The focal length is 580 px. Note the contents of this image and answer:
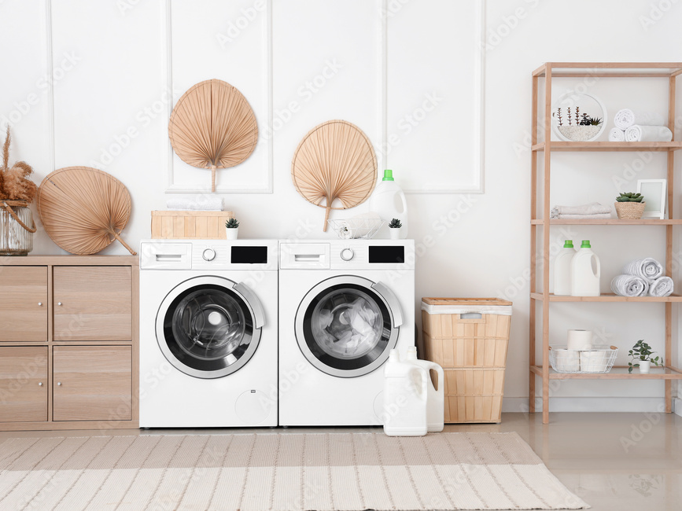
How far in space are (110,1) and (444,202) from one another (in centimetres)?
221

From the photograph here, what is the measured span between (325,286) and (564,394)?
1579 millimetres

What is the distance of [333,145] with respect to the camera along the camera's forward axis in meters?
3.31

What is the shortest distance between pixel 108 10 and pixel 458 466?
301 cm

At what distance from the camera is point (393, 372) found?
9.05ft

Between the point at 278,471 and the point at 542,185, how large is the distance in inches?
84.8

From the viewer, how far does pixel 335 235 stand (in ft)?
10.9

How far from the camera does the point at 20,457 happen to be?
8.14 feet

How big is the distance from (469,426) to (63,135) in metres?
2.73

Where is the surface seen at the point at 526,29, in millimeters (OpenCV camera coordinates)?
(1063, -1295, 3320)

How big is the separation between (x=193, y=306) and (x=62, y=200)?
1053mm

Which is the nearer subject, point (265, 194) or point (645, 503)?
point (645, 503)

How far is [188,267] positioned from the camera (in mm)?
2859

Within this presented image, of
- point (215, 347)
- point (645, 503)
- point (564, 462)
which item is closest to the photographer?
point (645, 503)

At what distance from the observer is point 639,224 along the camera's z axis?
3.14m

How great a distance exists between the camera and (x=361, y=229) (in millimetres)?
3047

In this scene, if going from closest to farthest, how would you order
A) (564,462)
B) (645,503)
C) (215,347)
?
(645,503) < (564,462) < (215,347)

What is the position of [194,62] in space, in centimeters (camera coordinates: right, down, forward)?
(-83, -110, 329)

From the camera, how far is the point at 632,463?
2.45 metres

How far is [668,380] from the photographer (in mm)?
3293

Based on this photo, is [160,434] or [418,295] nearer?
[160,434]

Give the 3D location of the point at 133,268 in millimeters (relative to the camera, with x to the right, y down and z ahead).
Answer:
(-1042, 65, 2912)

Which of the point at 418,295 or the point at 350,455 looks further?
the point at 418,295
